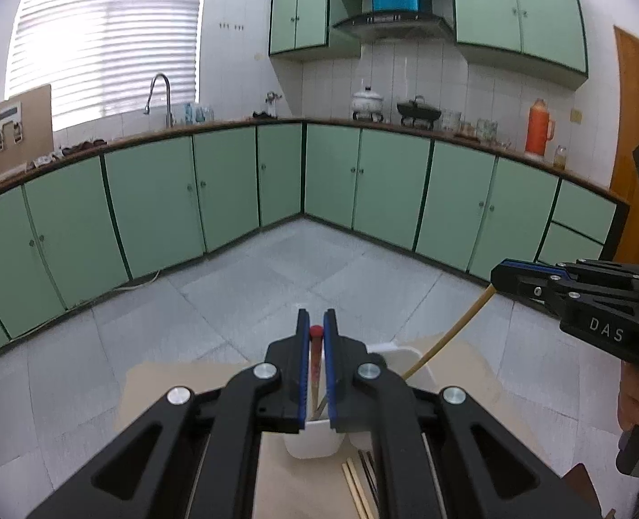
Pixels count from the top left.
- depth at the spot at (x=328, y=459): 0.258m
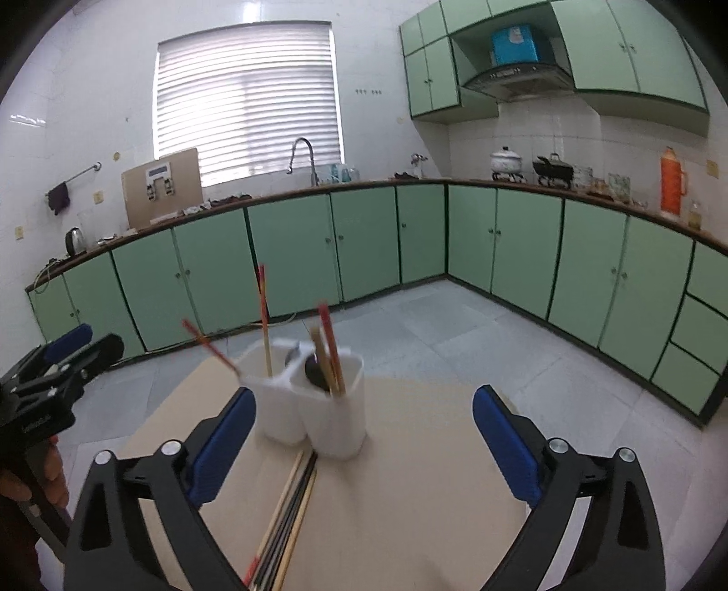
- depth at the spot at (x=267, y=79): 1.431m
